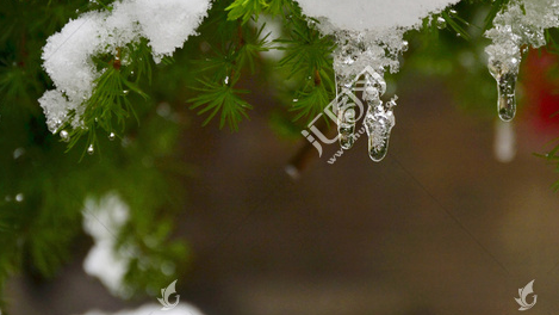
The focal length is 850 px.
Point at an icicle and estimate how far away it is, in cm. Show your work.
Pixel: (366, 88)
Opposite edges: (370, 34), (372, 159)
Apparent size = sqrt((372 - 370)^2 + (159 - 34)^2) = 125 px
Physical size ≈ 5.5 cm
Depth = focal length * physical size / apparent size = 850 * 5.5 / 125 = 37.4 cm
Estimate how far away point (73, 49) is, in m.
0.362
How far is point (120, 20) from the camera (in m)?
0.355
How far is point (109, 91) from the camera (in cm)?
35.2
